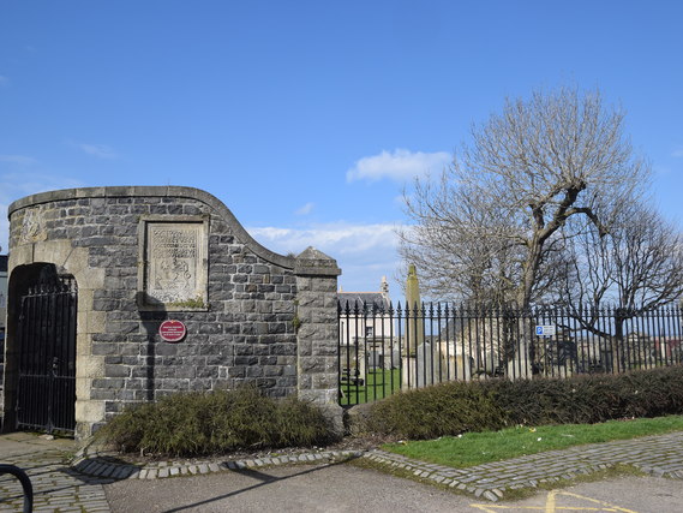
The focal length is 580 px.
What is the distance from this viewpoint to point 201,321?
914 cm

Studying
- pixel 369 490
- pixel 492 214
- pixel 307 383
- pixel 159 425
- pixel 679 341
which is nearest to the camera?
pixel 369 490

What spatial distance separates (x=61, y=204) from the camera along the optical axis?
956 cm

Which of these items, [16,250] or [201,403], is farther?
[16,250]

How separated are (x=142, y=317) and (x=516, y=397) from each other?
6.18m

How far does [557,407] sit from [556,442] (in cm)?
187

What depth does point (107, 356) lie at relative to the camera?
8948 millimetres

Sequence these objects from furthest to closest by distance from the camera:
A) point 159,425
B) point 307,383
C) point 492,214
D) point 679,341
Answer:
point 492,214, point 679,341, point 307,383, point 159,425

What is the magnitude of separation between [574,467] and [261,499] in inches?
142

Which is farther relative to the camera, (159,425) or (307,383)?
(307,383)

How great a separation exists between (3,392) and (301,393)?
5715 mm

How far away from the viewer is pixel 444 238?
19.0 metres

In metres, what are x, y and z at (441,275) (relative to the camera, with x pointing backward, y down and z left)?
(-19.23, 0.63, -3.28)

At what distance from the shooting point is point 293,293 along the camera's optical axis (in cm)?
950

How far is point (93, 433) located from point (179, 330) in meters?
1.94

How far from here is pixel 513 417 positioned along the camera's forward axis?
31.5ft

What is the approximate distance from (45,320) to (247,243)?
4.37 meters

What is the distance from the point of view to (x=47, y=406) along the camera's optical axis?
32.9 feet

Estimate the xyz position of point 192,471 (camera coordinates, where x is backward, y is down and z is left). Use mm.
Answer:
(-7126, 2618, 1813)

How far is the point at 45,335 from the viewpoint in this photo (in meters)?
10.7

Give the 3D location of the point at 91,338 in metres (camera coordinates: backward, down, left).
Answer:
(-8.99, 1.25, 3.83)

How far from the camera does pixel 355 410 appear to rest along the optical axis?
937 cm

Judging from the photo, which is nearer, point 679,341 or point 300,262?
point 300,262
